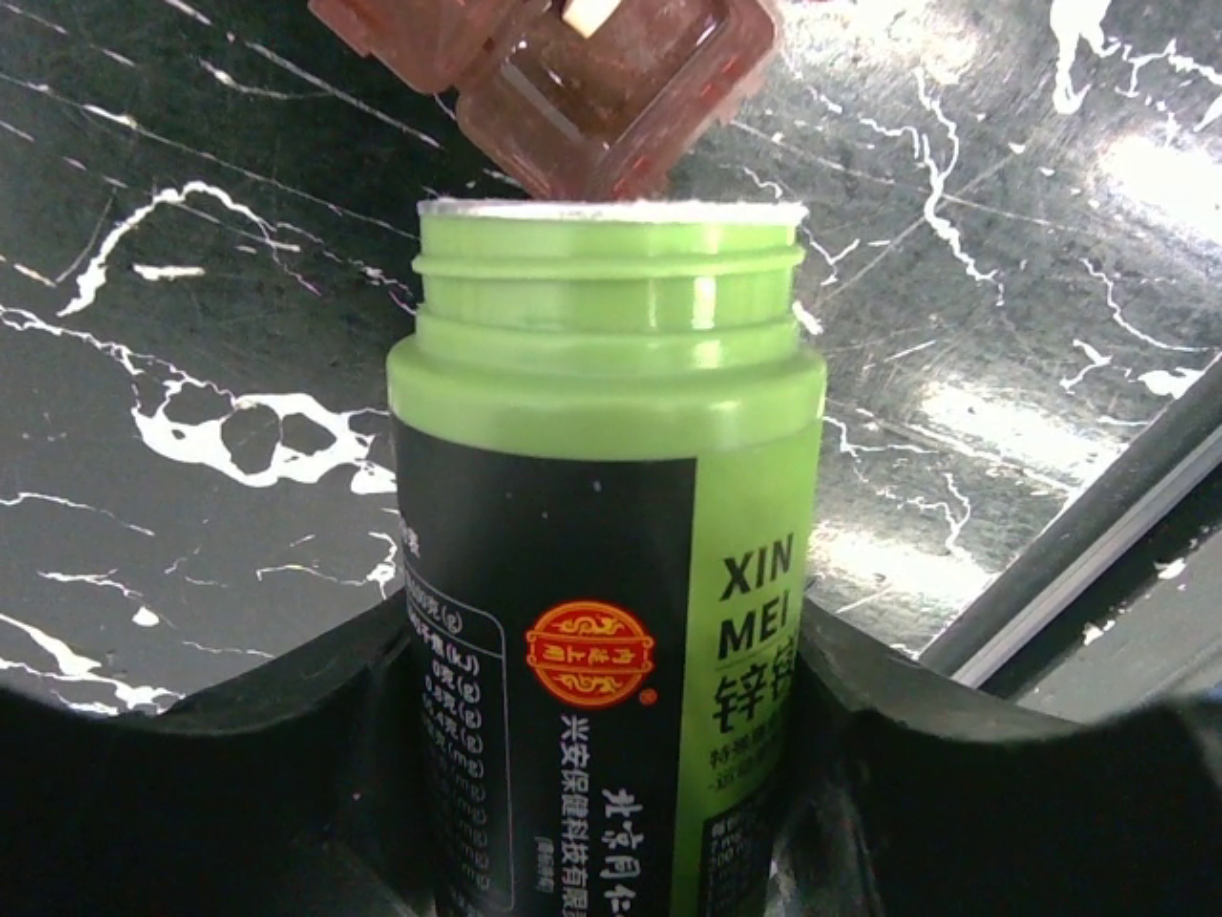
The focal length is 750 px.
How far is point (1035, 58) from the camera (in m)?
0.118
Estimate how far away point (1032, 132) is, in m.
0.125
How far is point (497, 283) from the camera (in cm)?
7.2
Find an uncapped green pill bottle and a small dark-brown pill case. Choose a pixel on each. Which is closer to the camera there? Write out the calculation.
Uncapped green pill bottle: pixel (611, 497), depth: about 7.2 cm
Small dark-brown pill case: pixel (617, 98), depth: about 11.4 cm
Depths: 7.2 < 11.4
Closer: uncapped green pill bottle
